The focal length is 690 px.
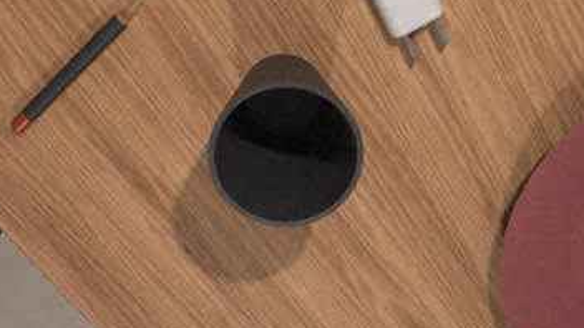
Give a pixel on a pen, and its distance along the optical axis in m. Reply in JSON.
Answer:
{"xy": [75, 67], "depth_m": 0.406}

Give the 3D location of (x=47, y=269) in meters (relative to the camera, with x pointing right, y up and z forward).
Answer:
(-0.166, -0.072, 0.465)

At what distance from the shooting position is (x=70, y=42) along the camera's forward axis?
410mm

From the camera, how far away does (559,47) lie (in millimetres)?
418

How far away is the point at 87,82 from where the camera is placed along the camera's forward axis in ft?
1.37

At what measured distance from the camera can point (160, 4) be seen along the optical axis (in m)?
0.40

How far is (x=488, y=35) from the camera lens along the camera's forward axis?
41.4 centimetres

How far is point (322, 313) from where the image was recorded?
483mm

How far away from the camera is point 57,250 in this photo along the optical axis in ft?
1.51

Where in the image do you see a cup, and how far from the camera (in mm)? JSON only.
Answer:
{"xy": [286, 146], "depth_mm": 413}

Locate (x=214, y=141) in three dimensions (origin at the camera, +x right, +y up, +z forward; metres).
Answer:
(-0.036, 0.010, 0.323)

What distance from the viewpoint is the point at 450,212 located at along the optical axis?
456 millimetres
